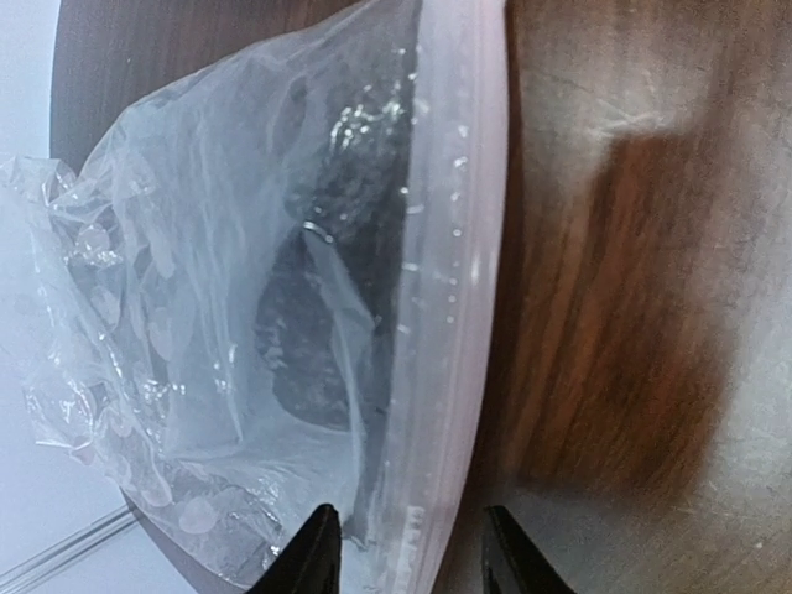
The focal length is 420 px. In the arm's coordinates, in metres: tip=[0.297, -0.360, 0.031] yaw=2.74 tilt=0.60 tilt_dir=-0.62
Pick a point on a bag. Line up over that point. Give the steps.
Bag: pixel (248, 347)
Where the gripper would land: (428, 506)
Error right in the image ≈ -0.064 m
Error up in the image ≈ 0.030 m
Image right, in the arm's axes = (cos(yaw), sin(yaw)) = (cos(2.74), sin(2.74)) = (-0.920, 0.391)
Image up, in the arm's axes = (-sin(yaw), cos(yaw)) = (-0.391, -0.920)
Move = error right × image right + error up × image up = -0.064 × (-0.920, 0.391) + 0.030 × (-0.391, -0.920) = (0.047, -0.053) m
New position = tip + move = (0.297, -0.360) + (0.047, -0.053) = (0.344, -0.413) m
Length of the move = √(0.047² + (-0.053)²) = 0.071 m
Lined up before moving (within 0.02 m)? 0.071 ≥ 0.02, so no
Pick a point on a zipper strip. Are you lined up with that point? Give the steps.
Zipper strip: pixel (452, 309)
Where the gripper would land: (428, 506)
Error right in the image ≈ 0.002 m
Error up in the image ≈ 0.053 m
Image right, in the arm's axes = (cos(yaw), sin(yaw)) = (cos(2.74), sin(2.74)) = (-0.920, 0.391)
Image up, in the arm's axes = (-sin(yaw), cos(yaw)) = (-0.391, -0.920)
Move = error right × image right + error up × image up = 0.002 × (-0.920, 0.391) + 0.053 × (-0.391, -0.920) = (-0.023, -0.048) m
New position = tip + move = (0.297, -0.360) + (-0.023, -0.048) = (0.274, -0.408) m
Length of the move = √((-0.023)² + (-0.048)²) = 0.053 m
Lined up (within 0.02 m)? 0.053 ≥ 0.02, so no
